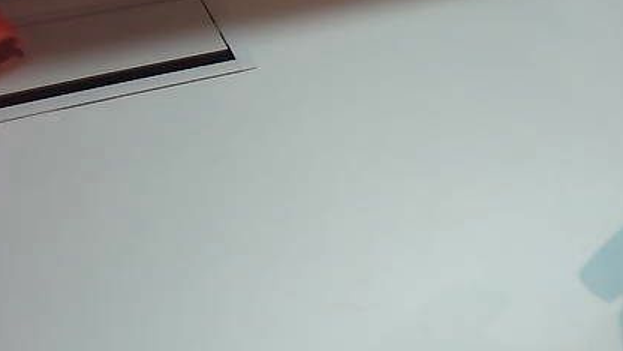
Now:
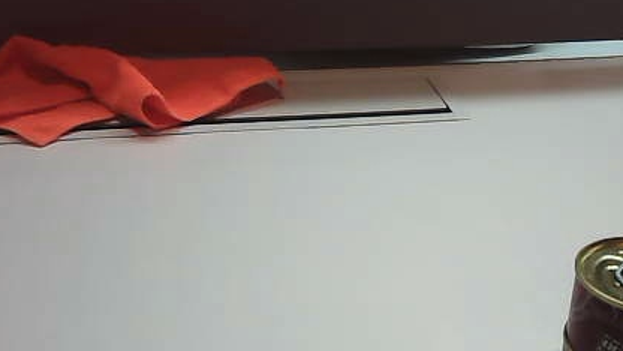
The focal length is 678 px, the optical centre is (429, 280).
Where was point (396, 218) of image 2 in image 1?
[191, 258]
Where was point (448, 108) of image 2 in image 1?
[228, 50]
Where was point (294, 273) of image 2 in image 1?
out of view
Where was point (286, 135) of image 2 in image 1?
[40, 129]
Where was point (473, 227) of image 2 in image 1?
[277, 258]
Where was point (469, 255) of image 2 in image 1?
[276, 304]
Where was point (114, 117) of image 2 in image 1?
out of view
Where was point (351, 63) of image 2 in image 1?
out of view
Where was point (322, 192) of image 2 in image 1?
[101, 228]
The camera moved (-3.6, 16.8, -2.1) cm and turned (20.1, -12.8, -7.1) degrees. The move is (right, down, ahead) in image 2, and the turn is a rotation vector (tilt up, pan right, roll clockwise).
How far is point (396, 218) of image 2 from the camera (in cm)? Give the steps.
Match in image 1: (191, 258)
Lens distortion: small
Without the rotation = (191, 258) rotated by (-20.1, 12.8, 7.1) degrees = (335, 478)
Shift in y = 478 - 218 = 260 px
Pixels from centre = 478 - 280 = 198 px
Depth = (focal length × move down - pixels from centre × move ahead) / shift = (678 × 16.8 - 198 × (-2.1)) / 260 = (11390.4 - (-415.8)) / 260 = 11806.2 / 260 = 45.4 cm
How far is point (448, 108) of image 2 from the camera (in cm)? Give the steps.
Match in image 1: (228, 50)
Lens distortion: small
Without the rotation = (228, 50) rotated by (-20.1, 12.8, 7.1) degrees = (405, 288)
Shift in y = 288 - 108 = 180 px
Pixels from centre = 288 - 280 = 8 px
Depth = (focal length × move down - pixels from centre × move ahead) / shift = (678 × 16.8 - 8 × (-2.1)) / 180 = (11390.4 - (-16.8)) / 180 = 11407.2 / 180 = 63.4 cm
